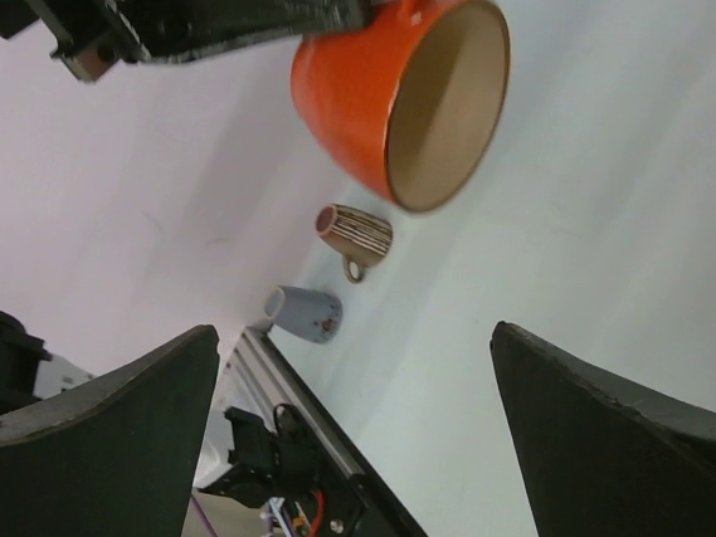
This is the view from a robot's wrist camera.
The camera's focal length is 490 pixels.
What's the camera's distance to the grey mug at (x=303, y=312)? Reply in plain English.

The depth of the grey mug at (x=303, y=312) is 628 millimetres.

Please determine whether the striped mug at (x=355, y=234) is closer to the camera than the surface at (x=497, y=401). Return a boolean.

False

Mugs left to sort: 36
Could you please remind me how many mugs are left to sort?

36 mugs.

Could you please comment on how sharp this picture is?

The picture is somewhat soft and blurry overall.

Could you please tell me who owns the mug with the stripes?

I'm sorry, but the photo can't show who owns it.

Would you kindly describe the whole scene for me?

An orange mug is held up by a dark gripper above a pale, smooth surface, with a brown striped mug and a grey mug lying on their sides nearby. Two dark gripper fingers reach in from the lower edges of the view. Some dark equipment and wires can be seen at the lower left.

